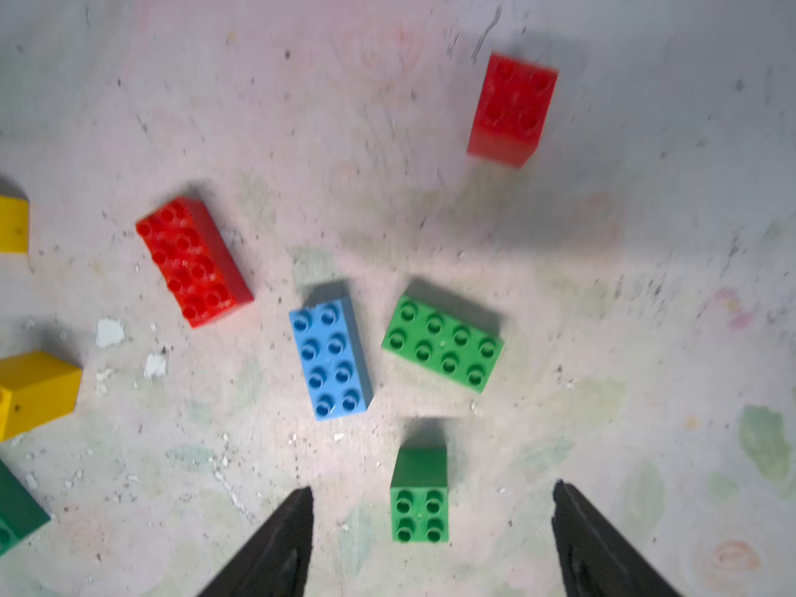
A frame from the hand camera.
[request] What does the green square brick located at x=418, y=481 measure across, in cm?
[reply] 3.1 centimetres wide.
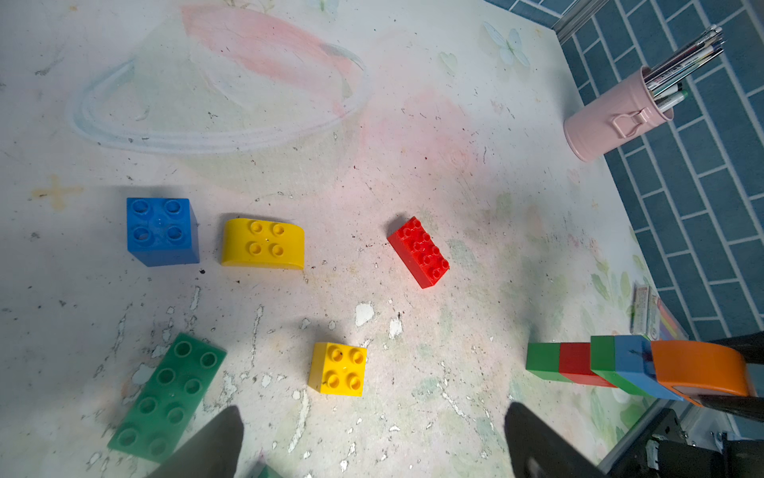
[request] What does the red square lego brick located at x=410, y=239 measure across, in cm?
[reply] 3.5 centimetres wide.
